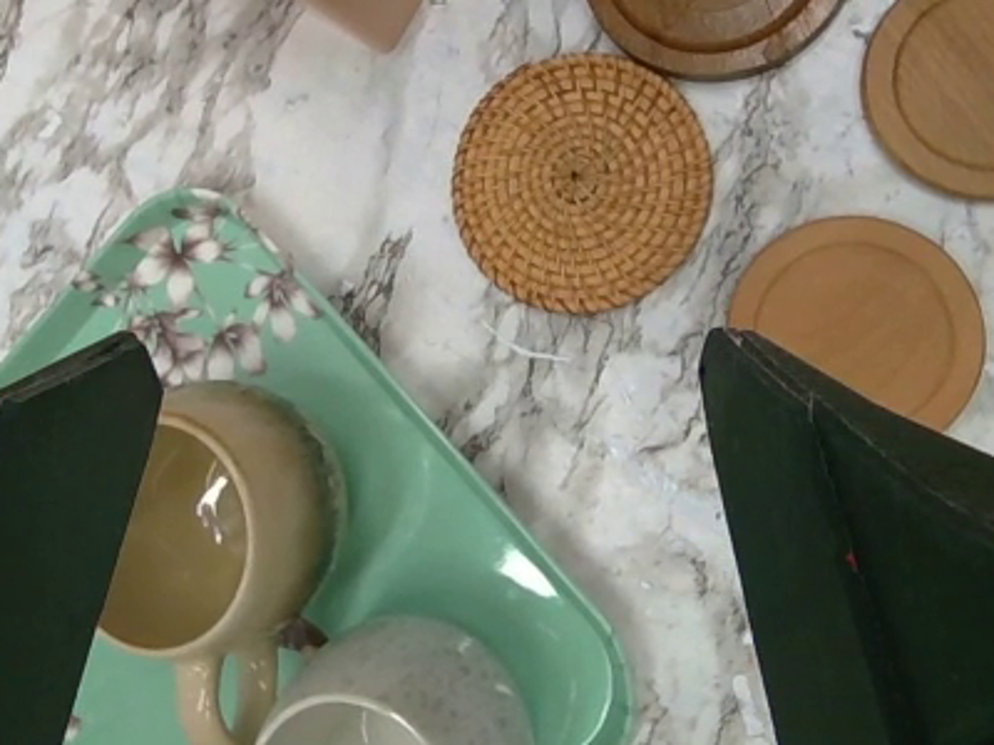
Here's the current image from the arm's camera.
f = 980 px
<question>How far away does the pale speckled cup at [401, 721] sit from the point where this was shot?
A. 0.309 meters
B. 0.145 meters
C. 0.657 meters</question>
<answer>A.</answer>
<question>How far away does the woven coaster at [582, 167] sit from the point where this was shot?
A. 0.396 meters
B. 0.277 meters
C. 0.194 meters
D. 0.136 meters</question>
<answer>A.</answer>
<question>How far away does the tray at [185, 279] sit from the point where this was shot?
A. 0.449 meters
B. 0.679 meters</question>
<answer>A.</answer>
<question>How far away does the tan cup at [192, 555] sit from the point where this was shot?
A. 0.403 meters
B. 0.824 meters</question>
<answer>A.</answer>
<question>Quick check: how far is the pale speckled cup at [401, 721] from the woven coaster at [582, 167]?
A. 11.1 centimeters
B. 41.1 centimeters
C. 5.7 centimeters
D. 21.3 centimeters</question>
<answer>D.</answer>
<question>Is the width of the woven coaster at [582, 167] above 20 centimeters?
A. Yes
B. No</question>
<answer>B.</answer>
